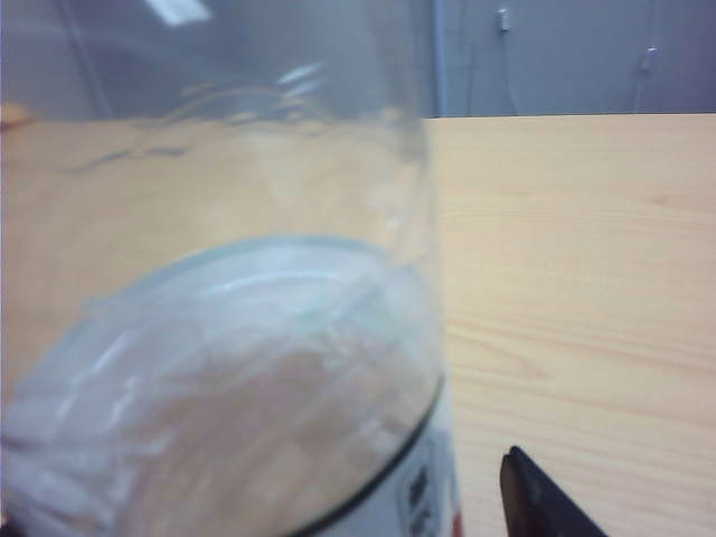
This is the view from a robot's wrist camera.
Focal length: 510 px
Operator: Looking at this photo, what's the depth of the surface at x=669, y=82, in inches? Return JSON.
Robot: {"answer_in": 57.6}
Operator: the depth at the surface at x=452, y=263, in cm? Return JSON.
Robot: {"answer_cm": 32.2}
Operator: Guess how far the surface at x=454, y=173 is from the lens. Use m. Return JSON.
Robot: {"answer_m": 0.440}
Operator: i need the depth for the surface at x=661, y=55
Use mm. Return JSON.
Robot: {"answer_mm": 1441}
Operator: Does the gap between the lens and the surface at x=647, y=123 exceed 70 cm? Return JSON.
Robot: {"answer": false}
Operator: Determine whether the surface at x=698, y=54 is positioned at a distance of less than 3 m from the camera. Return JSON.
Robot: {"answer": true}
